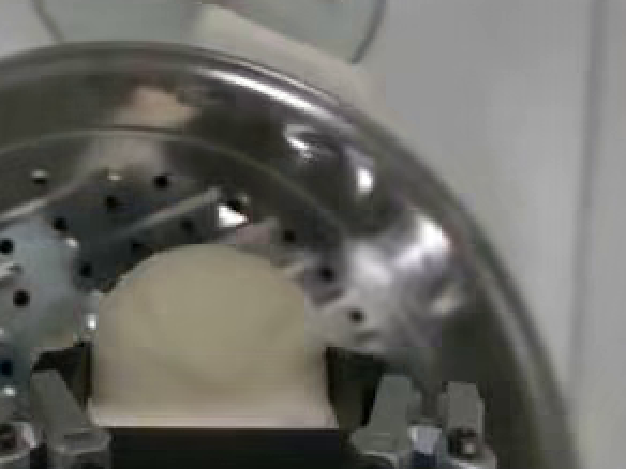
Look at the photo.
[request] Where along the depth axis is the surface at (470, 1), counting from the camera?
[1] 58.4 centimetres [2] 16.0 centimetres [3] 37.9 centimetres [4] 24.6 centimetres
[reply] 1
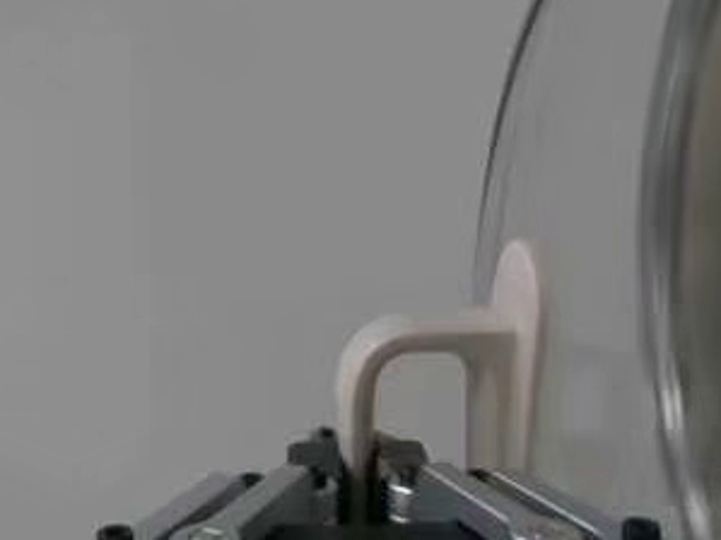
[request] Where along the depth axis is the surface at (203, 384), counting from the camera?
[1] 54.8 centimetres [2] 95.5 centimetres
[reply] 1
